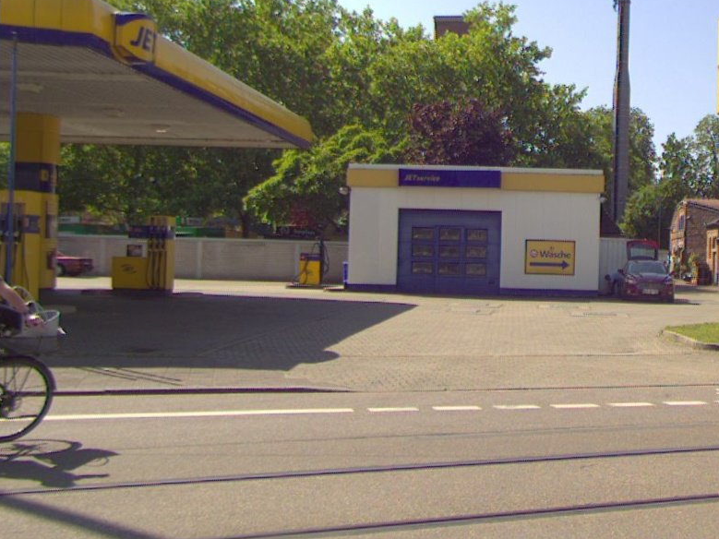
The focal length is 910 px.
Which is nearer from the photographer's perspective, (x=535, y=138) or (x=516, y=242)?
(x=516, y=242)

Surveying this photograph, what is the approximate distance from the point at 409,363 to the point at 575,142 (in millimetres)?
44729

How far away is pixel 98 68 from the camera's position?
19.3 meters

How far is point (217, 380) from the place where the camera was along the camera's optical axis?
11.3 m

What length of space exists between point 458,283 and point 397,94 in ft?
74.7

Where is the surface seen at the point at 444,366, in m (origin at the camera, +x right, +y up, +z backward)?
(1.19, -1.30, -12.62)

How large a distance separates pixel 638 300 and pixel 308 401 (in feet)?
65.4

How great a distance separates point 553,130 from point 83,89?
38.0m

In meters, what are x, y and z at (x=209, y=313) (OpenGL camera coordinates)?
(-3.01, -0.88, -19.72)

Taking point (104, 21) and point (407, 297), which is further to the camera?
point (407, 297)

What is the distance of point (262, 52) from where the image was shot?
58392 millimetres

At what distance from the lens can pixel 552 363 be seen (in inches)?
525

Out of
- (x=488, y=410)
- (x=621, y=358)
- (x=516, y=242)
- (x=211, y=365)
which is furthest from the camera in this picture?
(x=516, y=242)

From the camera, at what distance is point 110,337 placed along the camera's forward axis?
50.4 ft

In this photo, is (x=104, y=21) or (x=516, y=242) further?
(x=516, y=242)

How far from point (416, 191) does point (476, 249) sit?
2.99 meters

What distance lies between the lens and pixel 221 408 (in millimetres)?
9108

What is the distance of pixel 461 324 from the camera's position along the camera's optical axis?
19.1 meters

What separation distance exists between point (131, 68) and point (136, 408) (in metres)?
11.4

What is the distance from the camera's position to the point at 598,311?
2251 centimetres

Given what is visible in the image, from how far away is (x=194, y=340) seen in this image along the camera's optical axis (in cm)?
1524

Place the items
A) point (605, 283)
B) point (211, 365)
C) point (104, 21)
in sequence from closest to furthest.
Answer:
point (211, 365)
point (104, 21)
point (605, 283)

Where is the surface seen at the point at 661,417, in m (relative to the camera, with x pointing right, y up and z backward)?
(2.87, -1.36, -8.34)
